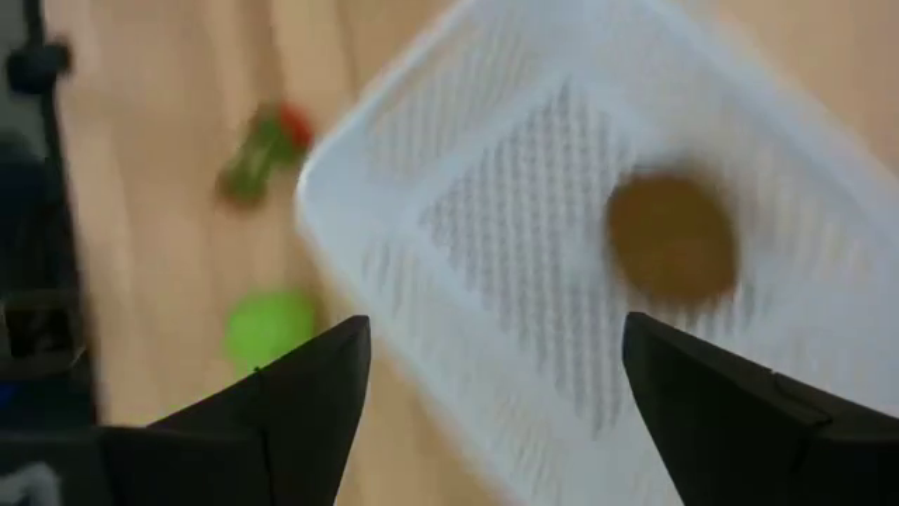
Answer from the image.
**How far off is the green ball at 273,316 from the hand's fingertips?
1) 9.2cm
2) 54.9cm
3) 30.3cm
4) 16.7cm**
4

